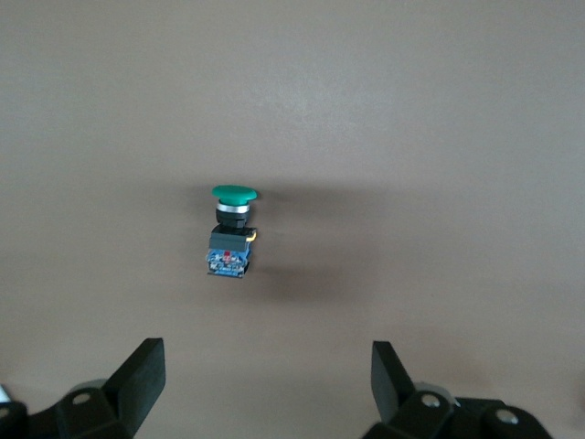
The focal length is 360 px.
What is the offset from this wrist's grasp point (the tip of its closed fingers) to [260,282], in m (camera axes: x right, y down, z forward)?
(-0.023, 0.000, 0.181)

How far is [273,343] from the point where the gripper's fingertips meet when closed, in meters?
0.205

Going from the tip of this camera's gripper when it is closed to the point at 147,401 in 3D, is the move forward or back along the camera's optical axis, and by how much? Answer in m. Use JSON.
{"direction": "back", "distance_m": 0.030}

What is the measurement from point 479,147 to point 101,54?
1.125 ft

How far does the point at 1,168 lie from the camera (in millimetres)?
330

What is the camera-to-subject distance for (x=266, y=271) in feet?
1.123

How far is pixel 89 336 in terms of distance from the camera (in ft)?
1.191

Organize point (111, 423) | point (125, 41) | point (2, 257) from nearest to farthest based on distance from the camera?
point (111, 423) → point (125, 41) → point (2, 257)

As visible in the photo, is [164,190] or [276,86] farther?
[164,190]

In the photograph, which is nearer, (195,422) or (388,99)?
(388,99)

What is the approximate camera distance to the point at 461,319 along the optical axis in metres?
0.346

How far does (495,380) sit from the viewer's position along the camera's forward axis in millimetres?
359

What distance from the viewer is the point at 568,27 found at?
292 mm

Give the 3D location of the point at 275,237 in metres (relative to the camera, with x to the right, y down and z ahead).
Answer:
(-0.018, 0.015, 0.335)

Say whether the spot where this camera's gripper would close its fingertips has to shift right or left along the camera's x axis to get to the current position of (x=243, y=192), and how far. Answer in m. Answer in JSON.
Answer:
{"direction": "left", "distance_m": 0.032}

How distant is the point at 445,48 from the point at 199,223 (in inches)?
10.50

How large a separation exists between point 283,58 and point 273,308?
0.232 metres

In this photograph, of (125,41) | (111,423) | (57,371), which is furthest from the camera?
(57,371)

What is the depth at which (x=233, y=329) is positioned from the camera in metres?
0.356

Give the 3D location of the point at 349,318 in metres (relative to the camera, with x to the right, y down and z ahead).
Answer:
(0.054, 0.097, 0.350)

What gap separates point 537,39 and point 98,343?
49.9cm

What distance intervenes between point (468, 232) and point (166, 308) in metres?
0.302

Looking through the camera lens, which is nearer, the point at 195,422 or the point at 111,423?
the point at 111,423

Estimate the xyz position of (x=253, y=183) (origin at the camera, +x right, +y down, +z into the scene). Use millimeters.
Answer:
(-38, -34, 326)

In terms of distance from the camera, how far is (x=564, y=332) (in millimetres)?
346

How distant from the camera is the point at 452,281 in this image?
1.111 ft

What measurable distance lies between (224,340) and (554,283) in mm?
327
